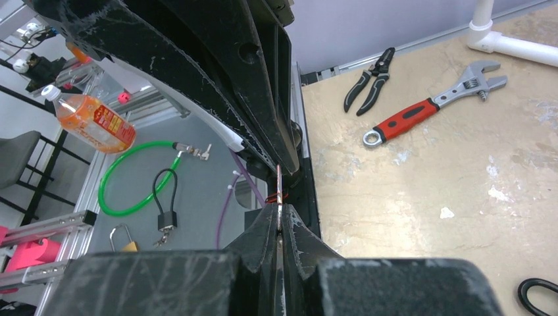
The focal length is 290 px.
- the point at [192, 89] z distance from camera: 12.1 centimetres
- measured depth of the point at [416, 158]: 45.1 centimetres
- the point at [68, 158] camera depth: 237.2 centimetres
- greater camera distance (the point at [36, 110], the point at [90, 250]): the point at [36, 110]
- d(the point at [391, 45], the point at [416, 158]): 31.4 centimetres
- depth to the point at [391, 45]: 63.4 centimetres
